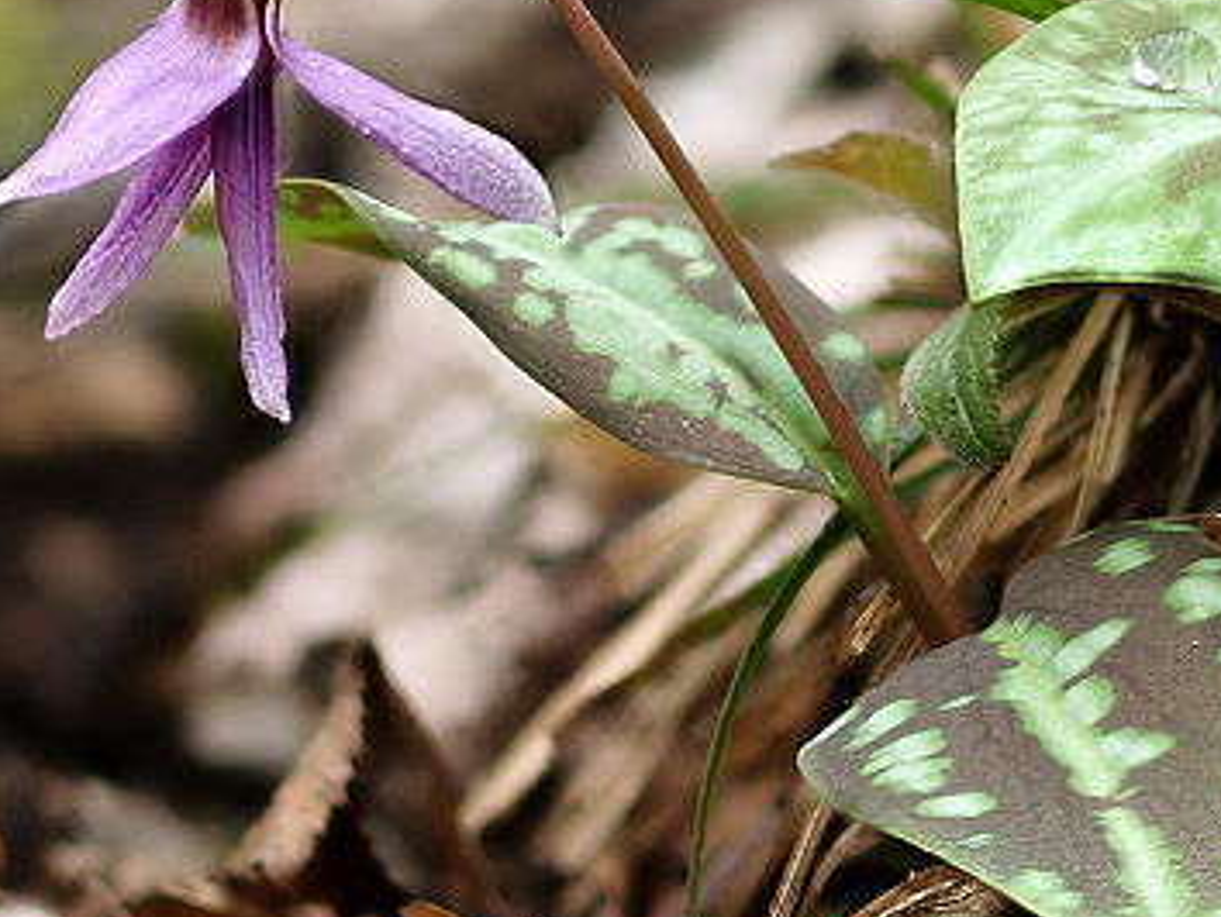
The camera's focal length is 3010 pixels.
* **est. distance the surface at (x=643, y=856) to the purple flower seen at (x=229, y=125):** 13.1 cm
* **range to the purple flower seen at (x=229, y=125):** 26.5 cm
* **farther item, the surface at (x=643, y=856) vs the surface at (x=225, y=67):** The surface at (x=643, y=856)
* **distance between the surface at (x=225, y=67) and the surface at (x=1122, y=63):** 7.8 cm
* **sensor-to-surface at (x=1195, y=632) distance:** 26.7 cm
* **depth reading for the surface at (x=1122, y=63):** 26.7 cm
